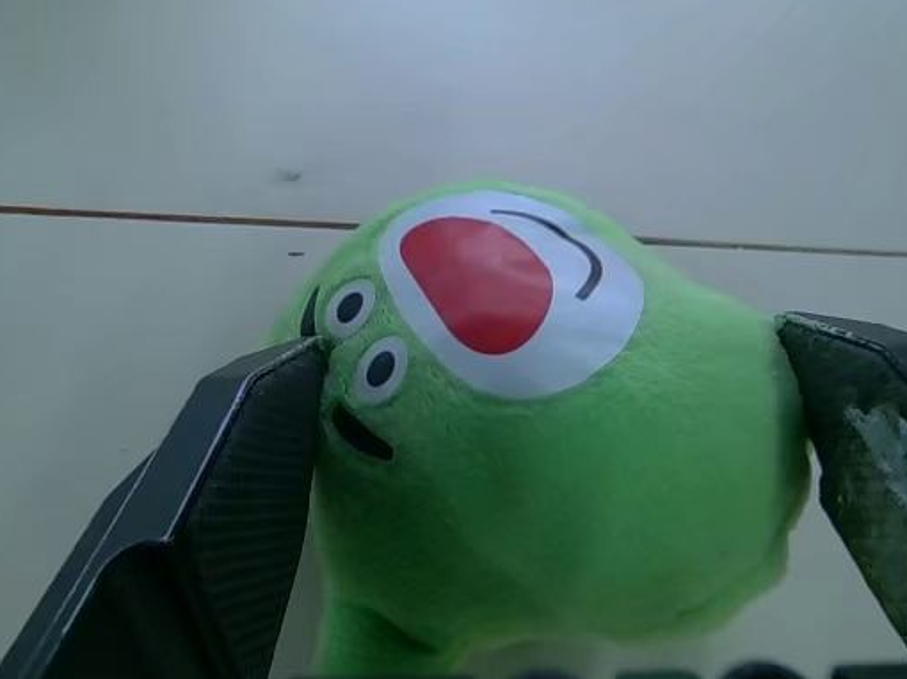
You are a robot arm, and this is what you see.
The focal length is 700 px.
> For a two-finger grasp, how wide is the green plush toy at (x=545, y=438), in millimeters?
It measures about 66 mm.
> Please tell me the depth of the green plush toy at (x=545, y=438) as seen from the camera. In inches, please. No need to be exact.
3 in or so.
